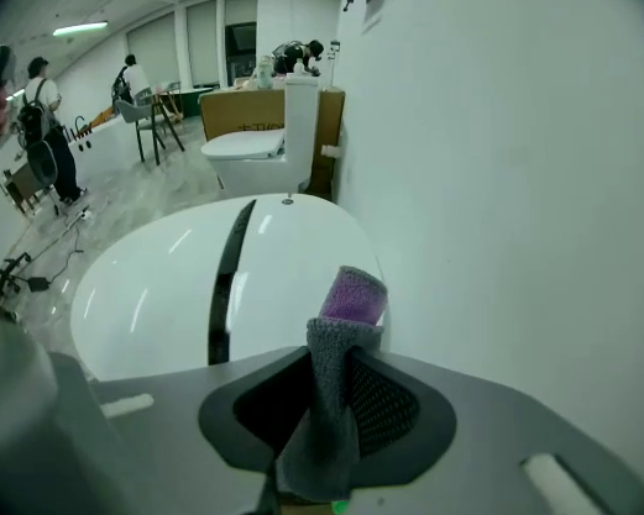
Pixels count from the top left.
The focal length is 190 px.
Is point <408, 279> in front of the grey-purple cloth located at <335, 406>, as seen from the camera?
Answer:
no
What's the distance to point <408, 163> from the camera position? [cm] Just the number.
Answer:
21.9
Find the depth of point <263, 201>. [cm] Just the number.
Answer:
35.3
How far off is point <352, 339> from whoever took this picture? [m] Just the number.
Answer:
0.095
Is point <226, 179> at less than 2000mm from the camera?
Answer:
yes
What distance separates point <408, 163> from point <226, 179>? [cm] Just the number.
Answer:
92.3
